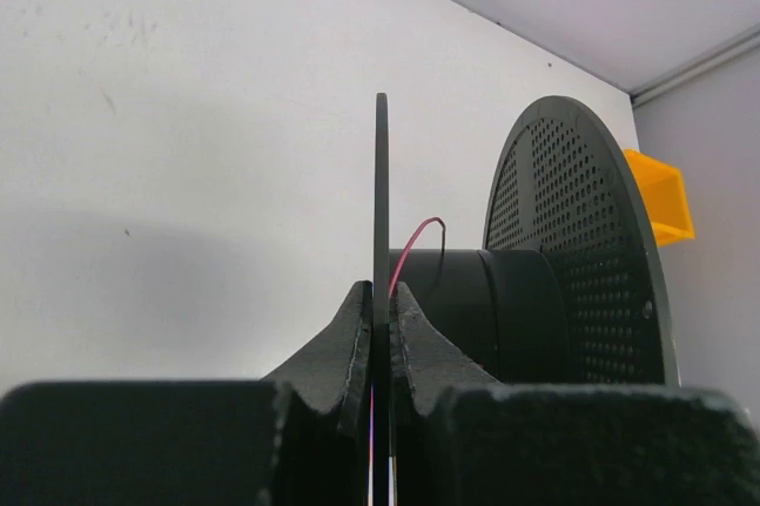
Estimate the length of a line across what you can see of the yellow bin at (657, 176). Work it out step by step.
True size ≈ 13.9 cm
Edge pixels: (650, 157), (680, 239)
Size in the image = √((680 − 650)² + (239 − 157)²) = 87 px
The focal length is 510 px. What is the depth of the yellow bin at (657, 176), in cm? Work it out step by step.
Distance = focal length × true size ÷ size in the image = 510 × 13.9 ÷ 87 = 81.5 cm
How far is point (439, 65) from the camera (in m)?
0.683
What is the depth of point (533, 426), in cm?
3.2
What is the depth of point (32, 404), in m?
0.033
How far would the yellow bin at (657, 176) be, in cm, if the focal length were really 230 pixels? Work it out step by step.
Distance = focal length × true size ÷ size in the image = 230 × 13.9 ÷ 87 = 36.7 cm
